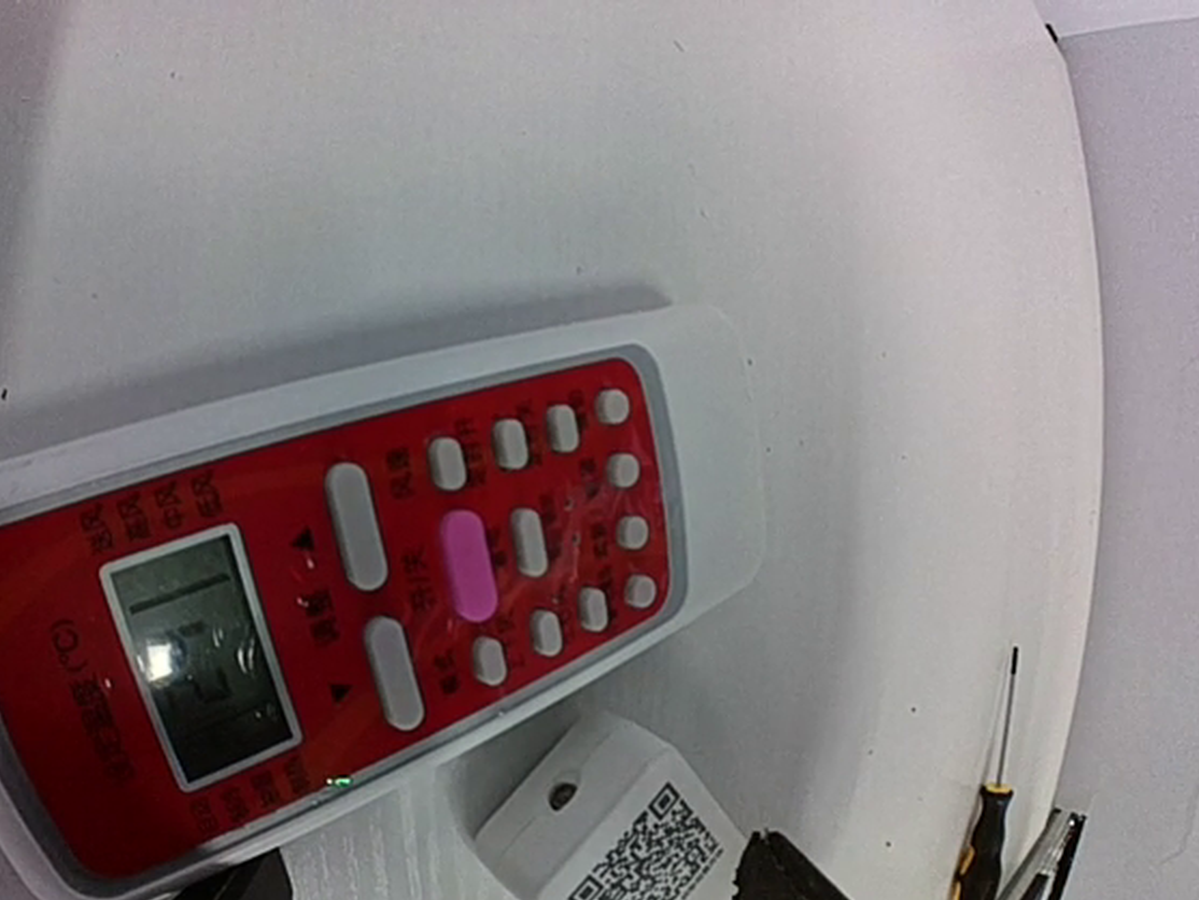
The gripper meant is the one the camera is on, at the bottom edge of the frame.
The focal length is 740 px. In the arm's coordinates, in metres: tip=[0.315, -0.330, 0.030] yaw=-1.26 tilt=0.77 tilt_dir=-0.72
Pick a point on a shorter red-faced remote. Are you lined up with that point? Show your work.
Shorter red-faced remote: at (315, 606)
Going straight down, the gripper lands at: (418, 823)
Error right in the picture ≈ -0.022 m
Error up in the picture ≈ 0.042 m
Picture right, in the arm's axes = (cos(yaw), sin(yaw)) = (cos(-1.26), sin(-1.26)) = (0.306, -0.952)
Picture up, in the arm's axes = (-sin(yaw), cos(yaw)) = (0.952, 0.306)
Move = error right × picture right + error up × picture up = -0.022 × (0.306, -0.952) + 0.042 × (0.952, 0.306) = (0.033, 0.034) m
Goal = tip + move = (0.315, -0.330) + (0.033, 0.034) = (0.348, -0.296) m
Length of the move = √(0.033² + 0.034²) = 0.047 m
Lined up (within 0.02 m)? 0.047 ≥ 0.02, so no
